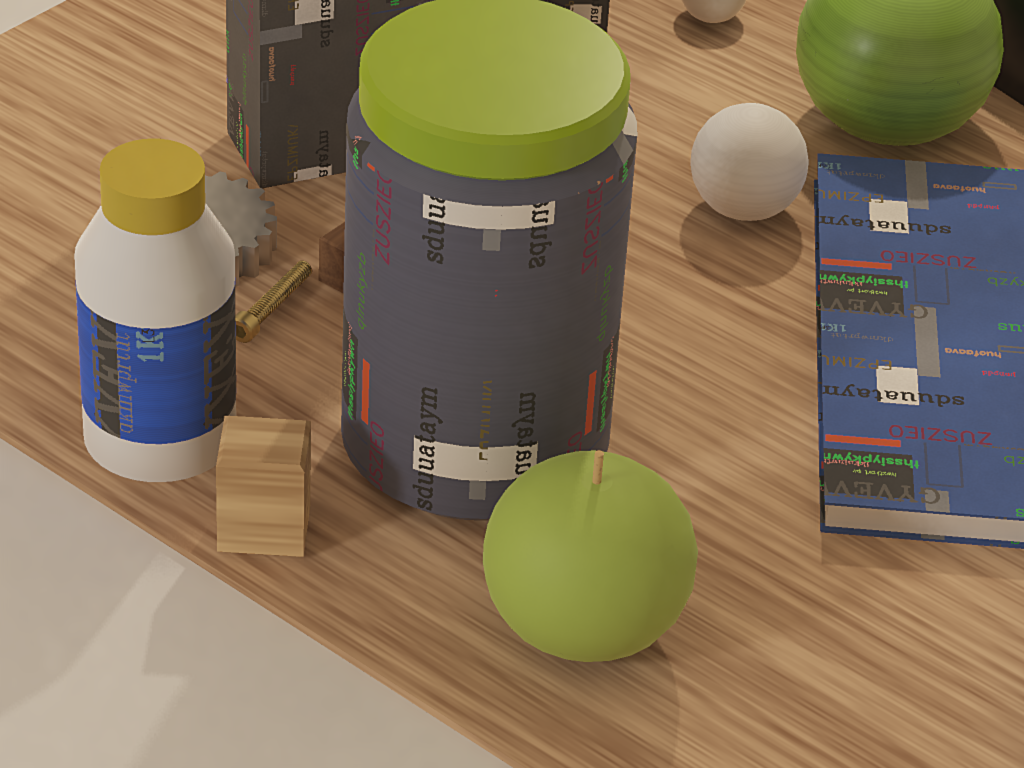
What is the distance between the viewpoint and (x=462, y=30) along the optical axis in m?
0.86

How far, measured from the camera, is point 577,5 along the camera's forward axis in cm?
108.4

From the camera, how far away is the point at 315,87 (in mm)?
1021

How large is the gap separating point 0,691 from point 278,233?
0.744 feet

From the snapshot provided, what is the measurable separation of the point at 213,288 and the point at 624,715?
6.76 inches

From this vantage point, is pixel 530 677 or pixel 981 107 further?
pixel 981 107

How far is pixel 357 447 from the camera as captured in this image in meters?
0.91

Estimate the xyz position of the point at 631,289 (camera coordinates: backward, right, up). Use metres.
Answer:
(-1.005, 0.039, 0.031)

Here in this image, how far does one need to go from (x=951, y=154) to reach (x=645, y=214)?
0.12 meters

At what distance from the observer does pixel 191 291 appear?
0.88 m

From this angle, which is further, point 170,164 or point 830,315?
point 830,315

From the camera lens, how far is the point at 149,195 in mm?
864

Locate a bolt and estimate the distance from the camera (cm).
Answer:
(270,302), 97.9 cm

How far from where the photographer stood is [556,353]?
87.2 centimetres

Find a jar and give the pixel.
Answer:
[483, 248]

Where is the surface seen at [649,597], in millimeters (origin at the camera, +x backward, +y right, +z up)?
(-837, 38, -59)

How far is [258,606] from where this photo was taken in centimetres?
88.2

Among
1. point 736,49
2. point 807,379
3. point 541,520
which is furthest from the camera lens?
point 736,49

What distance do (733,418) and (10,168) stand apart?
0.884 ft
